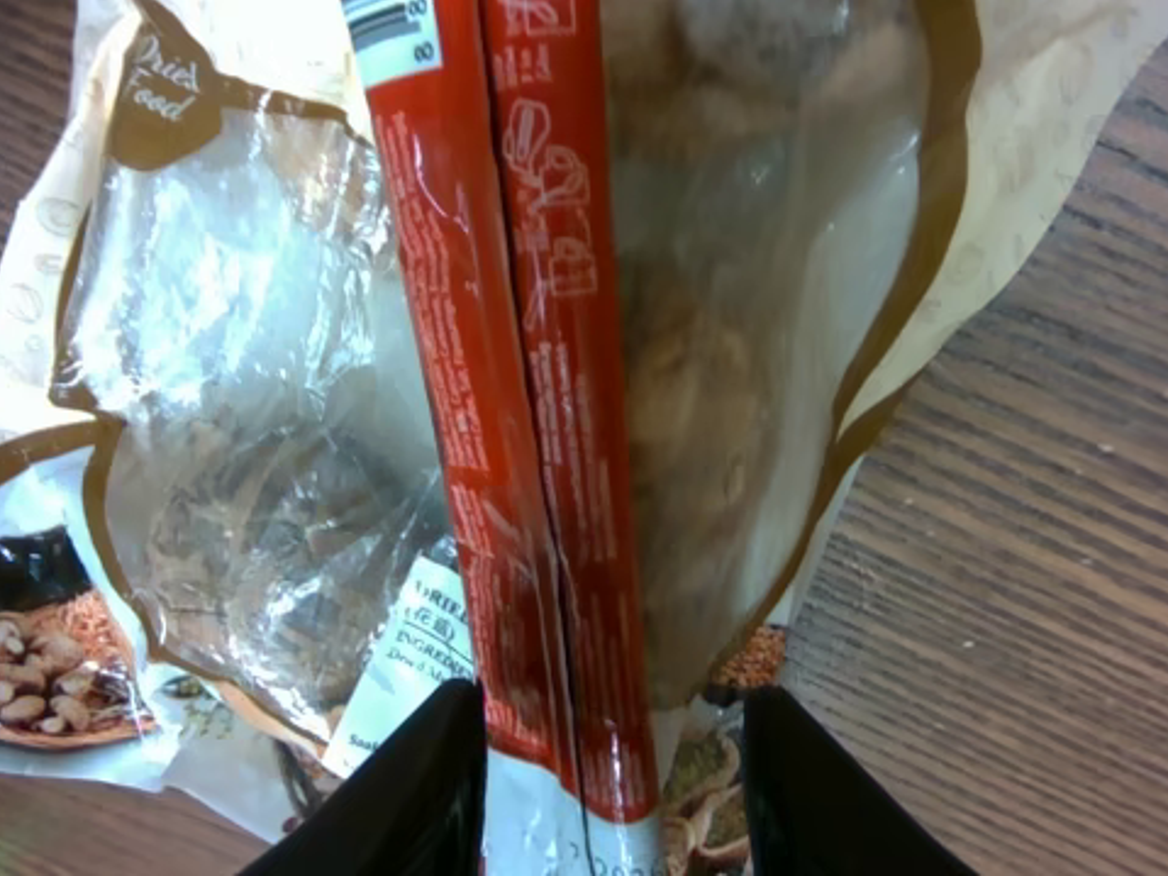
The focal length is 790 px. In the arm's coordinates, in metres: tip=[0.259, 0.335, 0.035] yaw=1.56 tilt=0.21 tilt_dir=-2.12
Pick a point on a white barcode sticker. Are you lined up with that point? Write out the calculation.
White barcode sticker: at (403, 45)
Going straight down, the gripper lands at: (620, 724)
Error right in the picture ≈ -0.020 m
Error up in the picture ≈ 0.074 m
Picture right, in the arm's axes = (cos(yaw), sin(yaw)) = (cos(1.56), sin(1.56)) = (0.011, 1.000)
Picture up, in the arm's axes = (-sin(yaw), cos(yaw)) = (-1.000, 0.011)
Move = error right × picture right + error up × picture up = -0.020 × (0.011, 1.000) + 0.074 × (-1.000, 0.011) = (-0.074, -0.019) m
New position = tip + move = (0.259, 0.335) + (-0.074, -0.019) = (0.185, 0.316) m
Length of the move = √((-0.074)² + (-0.019)²) = 0.076 m
Lined up (within 0.02 m)? 0.076 ≥ 0.02, so no
